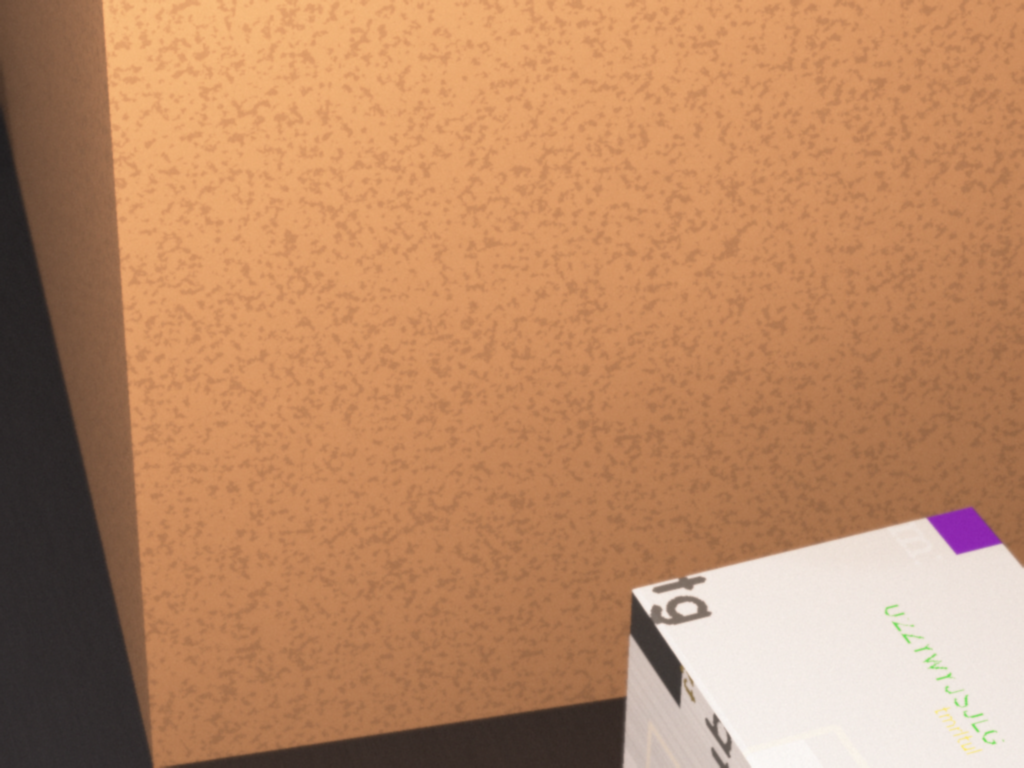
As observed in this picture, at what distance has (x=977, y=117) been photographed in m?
0.574

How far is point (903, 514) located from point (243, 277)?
0.148 metres

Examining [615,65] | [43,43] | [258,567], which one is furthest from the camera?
[43,43]

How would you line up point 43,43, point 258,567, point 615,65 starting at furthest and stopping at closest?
point 43,43 > point 258,567 > point 615,65

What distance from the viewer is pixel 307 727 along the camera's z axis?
0.618m

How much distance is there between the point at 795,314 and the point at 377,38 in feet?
0.339

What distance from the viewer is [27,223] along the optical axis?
0.773 meters

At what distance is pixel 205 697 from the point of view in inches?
23.93

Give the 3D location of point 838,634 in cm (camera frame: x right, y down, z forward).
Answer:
(5.6, 4.3, 54.5)

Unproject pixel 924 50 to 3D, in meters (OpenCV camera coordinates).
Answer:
(0.073, -0.059, 0.563)

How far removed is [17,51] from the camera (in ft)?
2.410

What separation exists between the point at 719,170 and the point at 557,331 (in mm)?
42

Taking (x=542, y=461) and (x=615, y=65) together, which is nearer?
(x=615, y=65)

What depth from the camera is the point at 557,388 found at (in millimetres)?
586

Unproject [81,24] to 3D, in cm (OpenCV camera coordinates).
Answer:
(-7.6, -6.3, 56.2)

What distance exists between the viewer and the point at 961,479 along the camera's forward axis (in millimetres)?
623

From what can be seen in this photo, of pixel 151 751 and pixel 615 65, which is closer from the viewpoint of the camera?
pixel 615 65

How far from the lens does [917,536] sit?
56.7 cm

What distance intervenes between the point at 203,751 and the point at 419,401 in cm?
8.8

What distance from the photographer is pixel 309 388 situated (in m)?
0.572

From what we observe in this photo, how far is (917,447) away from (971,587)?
0.211 feet

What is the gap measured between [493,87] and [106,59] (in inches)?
2.64

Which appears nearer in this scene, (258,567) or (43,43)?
(258,567)
